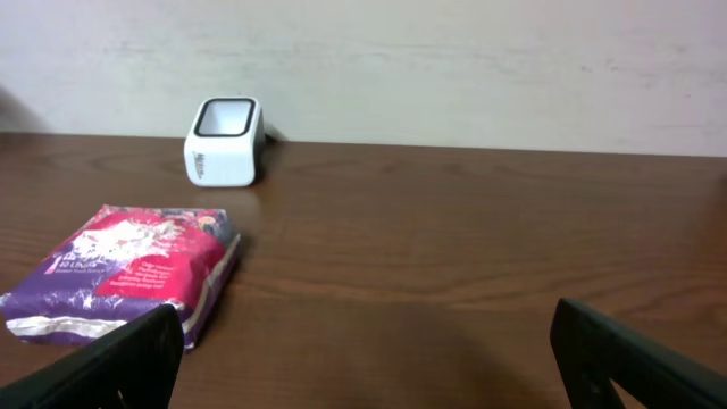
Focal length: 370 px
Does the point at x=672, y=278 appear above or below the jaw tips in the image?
Above
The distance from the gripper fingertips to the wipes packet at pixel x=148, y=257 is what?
About 9.3 in
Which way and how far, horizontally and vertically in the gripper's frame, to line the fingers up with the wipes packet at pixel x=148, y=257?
6.2 in to the left and 3.1 in down
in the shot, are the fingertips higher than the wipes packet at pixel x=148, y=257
No
